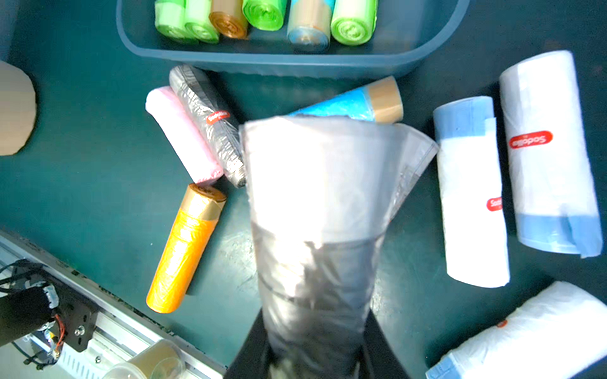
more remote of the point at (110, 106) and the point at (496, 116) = the point at (110, 106)
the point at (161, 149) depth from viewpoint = 311mm
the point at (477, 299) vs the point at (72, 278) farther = the point at (72, 278)
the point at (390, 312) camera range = 229mm
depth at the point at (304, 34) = 221mm
